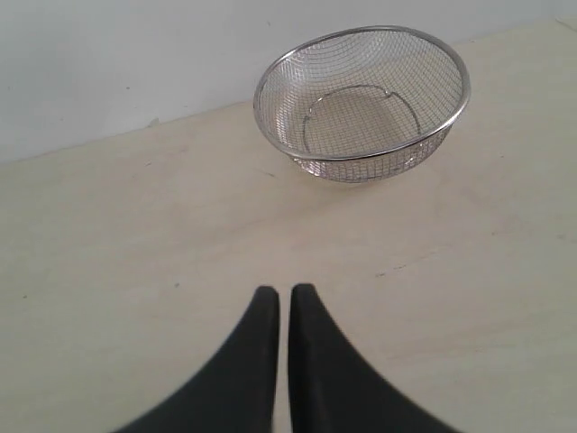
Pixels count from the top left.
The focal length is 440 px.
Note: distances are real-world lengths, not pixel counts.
Euclidean distance the spot at [472, 89] to the spot at [279, 55]: 26.0 centimeters.
camera-to-spot at [279, 55] distance: 62.4 centimeters.
the spot at [208, 198] distance from lens: 48.8 centimeters.
farther from viewpoint the spot at [109, 382] vs the spot at [374, 51]: The spot at [374, 51].
excess range of the spot at [330, 14] relative to the spot at [459, 188]: 19.8 centimeters.
distance the spot at [459, 188] to the spot at [208, 198]: 25.6 centimeters.
